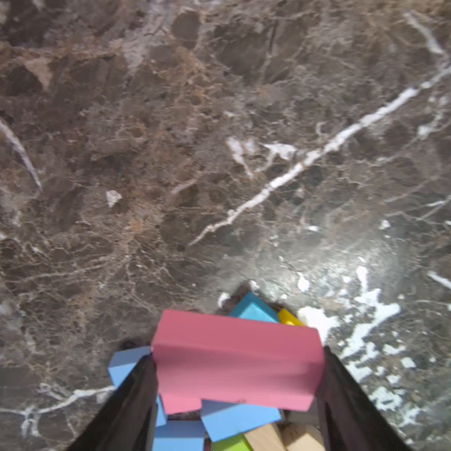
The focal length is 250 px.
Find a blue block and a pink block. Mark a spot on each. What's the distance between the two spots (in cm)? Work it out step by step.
Blue block: at (229, 420), depth ≈ 20.5 cm
Pink block: at (226, 359), depth ≈ 9.0 cm
Gap in the image plane ≈ 10.4 cm
Depth gap = 20.5 - 9.0 = 11.5 cm
Straight-line distance = √(gap in the image plane² + depth gap²) = √(10.4² + 11.5²) = 15.5 cm
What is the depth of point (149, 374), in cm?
8.2
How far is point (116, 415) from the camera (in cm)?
6.4
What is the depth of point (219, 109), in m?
0.15
